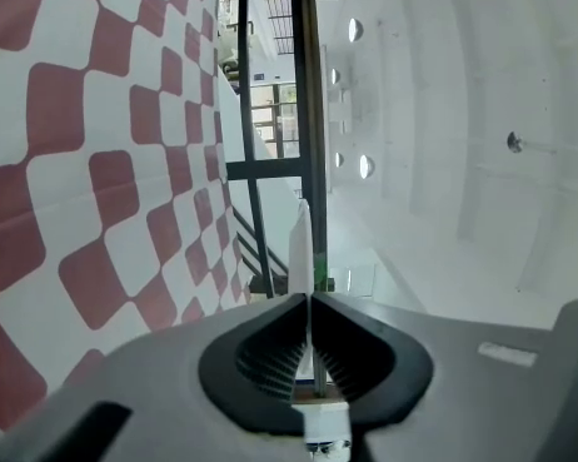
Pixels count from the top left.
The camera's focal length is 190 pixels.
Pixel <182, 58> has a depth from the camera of 26.1 centimeters.
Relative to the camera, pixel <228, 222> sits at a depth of 55.8 centimeters.
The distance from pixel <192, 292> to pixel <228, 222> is 24.9 centimeters.
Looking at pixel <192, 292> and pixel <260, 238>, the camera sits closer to pixel <192, 292>.
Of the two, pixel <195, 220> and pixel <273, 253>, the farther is pixel <273, 253>.
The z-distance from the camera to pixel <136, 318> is 21.7 centimeters.
